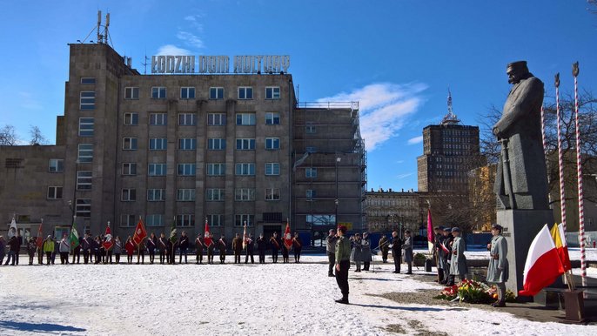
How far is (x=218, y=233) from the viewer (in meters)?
55.4

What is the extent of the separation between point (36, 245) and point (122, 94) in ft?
89.6

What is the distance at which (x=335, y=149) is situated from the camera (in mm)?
63281

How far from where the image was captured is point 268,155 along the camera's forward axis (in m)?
56.3

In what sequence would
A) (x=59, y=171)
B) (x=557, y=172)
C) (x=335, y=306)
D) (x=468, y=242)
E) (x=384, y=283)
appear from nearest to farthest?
1. (x=335, y=306)
2. (x=384, y=283)
3. (x=557, y=172)
4. (x=59, y=171)
5. (x=468, y=242)

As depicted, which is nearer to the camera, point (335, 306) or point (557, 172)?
point (335, 306)

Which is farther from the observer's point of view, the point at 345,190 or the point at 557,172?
the point at 345,190

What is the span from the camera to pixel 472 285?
502 inches

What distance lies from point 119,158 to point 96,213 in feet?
24.4

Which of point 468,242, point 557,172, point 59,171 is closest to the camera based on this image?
point 557,172

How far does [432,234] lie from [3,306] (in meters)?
16.7

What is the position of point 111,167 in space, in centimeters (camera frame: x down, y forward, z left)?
(-5, 5544, 2056)

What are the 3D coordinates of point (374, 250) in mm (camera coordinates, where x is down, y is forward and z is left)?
(7060, 43219, -6537)

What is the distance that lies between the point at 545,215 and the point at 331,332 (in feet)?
21.5

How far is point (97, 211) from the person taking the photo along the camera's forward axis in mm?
52188

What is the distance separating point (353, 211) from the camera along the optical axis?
59.7 meters

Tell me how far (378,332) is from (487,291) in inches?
185

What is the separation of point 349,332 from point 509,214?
5774 mm

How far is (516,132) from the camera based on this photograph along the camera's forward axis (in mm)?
12867

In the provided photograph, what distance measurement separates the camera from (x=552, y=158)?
27.5 m

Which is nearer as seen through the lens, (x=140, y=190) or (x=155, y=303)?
(x=155, y=303)

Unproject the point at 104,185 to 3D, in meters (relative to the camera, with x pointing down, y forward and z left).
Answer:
(1.90, 53.72, 20.66)

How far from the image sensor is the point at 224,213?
55.8 metres
